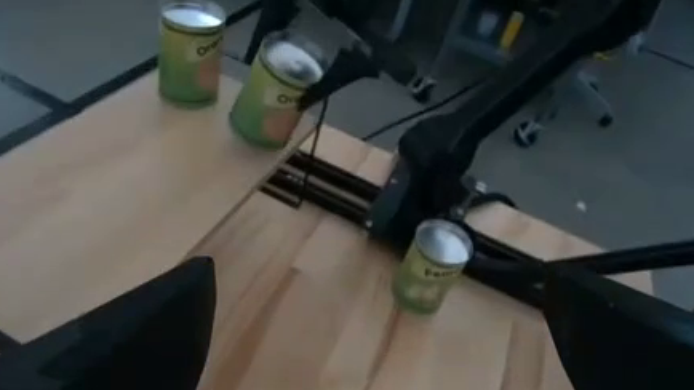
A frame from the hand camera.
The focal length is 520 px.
Q1. distance camera the green can at (288, 67)
(Unit: metres)
A1. About 0.474 m from the camera.

Q2. Does the green can at (288, 67) measure less than 0.07 m from side to side?
A2. yes

